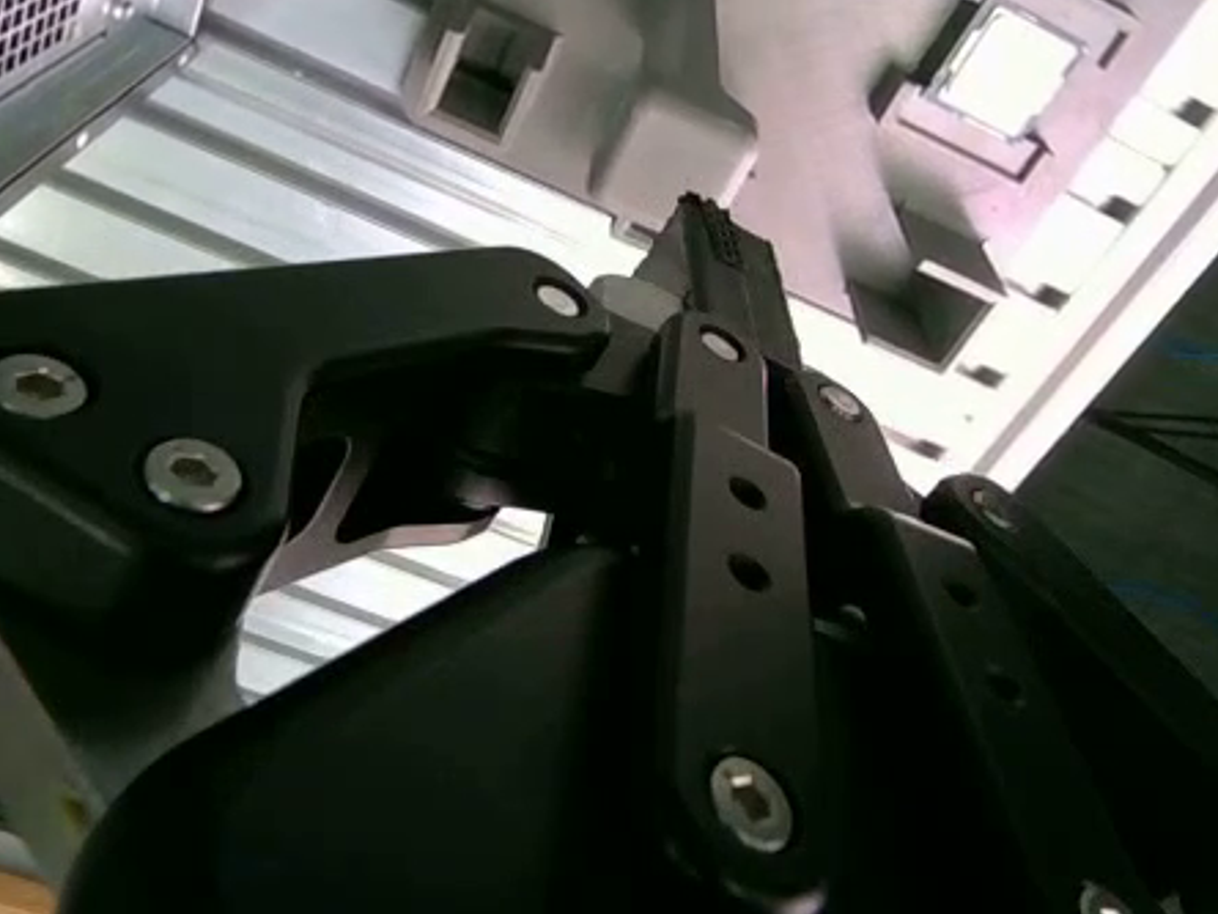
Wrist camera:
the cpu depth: 13.3 inches
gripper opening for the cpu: 1.4 inches
